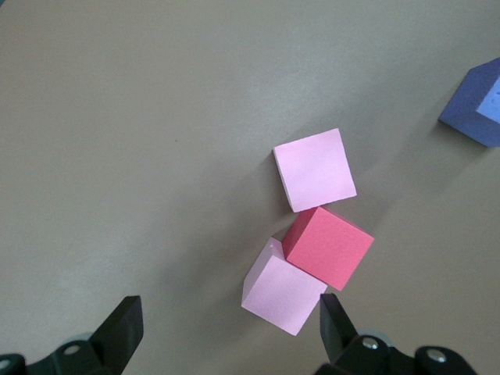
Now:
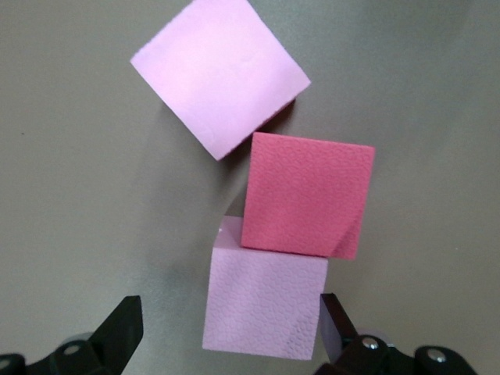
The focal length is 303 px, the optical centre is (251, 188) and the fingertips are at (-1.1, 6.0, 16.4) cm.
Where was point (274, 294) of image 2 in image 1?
[292, 292]
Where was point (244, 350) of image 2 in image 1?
[263, 316]
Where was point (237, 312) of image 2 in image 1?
[268, 293]
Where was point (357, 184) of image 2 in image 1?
[358, 253]
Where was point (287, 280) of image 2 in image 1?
[302, 287]
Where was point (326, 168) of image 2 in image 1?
[346, 238]
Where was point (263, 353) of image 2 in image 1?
[272, 322]
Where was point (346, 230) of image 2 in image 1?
[343, 273]
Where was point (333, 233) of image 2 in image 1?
[335, 273]
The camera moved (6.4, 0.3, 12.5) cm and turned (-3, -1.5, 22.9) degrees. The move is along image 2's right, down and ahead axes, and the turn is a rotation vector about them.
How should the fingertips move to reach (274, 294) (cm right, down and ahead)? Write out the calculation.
In image 1: (292, 292)
Lens distortion: small
Corrected for the turn = (292, 292) rotated by (3, 1.5, -22.9) degrees = (333, 250)
Shift in x = 333 - 274 = 59 px
Pixels from centre = 333 - 251 = 82 px
Depth = (focal length × move right - pixels from centre × move ahead) / shift = (303 × 6.4 - 82 × 12.5) / 59 = (1939.2 - 1025) / 59 = 914.2 / 59 = 15.5 cm
Right of the camera = (x - centre x) × depth / focal length = (274 - 251) × 15.5 / 303 = 1.2 cm
Down from the camera = (y - centre y) × depth / focal length = (294 - 188) × 15.5 / 303 = 5.4 cm
Offset = (right, down, depth) - fingertips = (1.2, 5.4, 15.5) - (-1.1, 6.0, 16.4) = (2.3, -0.6, -0.9) cm
Between the fingers? maybe
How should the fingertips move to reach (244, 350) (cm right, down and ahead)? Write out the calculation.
In image 1: (263, 316)
Lens distortion: small
Corrected for the turn = (263, 316) rotated by (3, 1.5, -22.9) degrees = (315, 283)
Shift in x = 315 - 244 = 71 px
Pixels from centre = 315 - 251 = 64 px
Depth = (focal length × move right - pixels from centre × move ahead) / shift = (303 × 6.4 - 64 × 12.5) / 71 = (1939.2 - 800) / 71 = 1139.2 / 71 = 16.0 cm
Right of the camera = (x - centre x) × depth / focal length = (244 - 251) × 16.0 / 303 = -0.4 cm
Down from the camera = (y - centre y) × depth / focal length = (350 - 188) × 16.0 / 303 = 8.6 cm
Offset = (right, down, depth) - fingertips = (-0.4, 8.6, 16.0) - (-1.1, 6.0, 16.4) = (0.7, 2.6, -0.4) cm
Between the fingers? no
